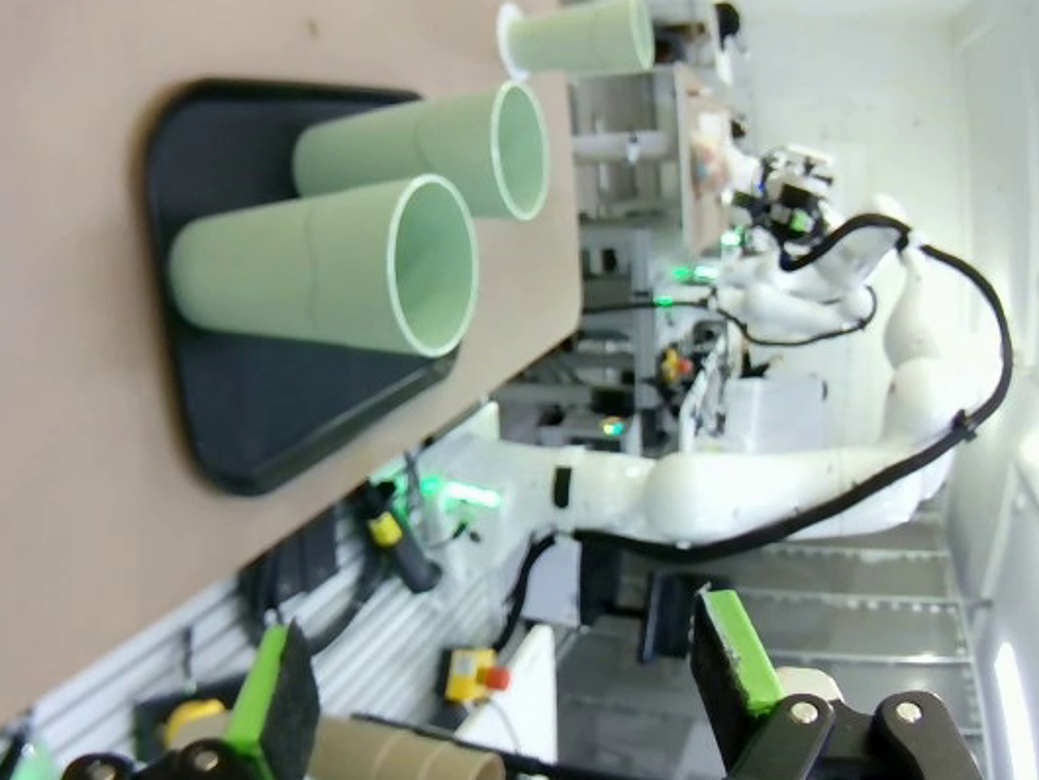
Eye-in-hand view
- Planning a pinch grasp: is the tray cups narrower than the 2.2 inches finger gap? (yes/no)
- No
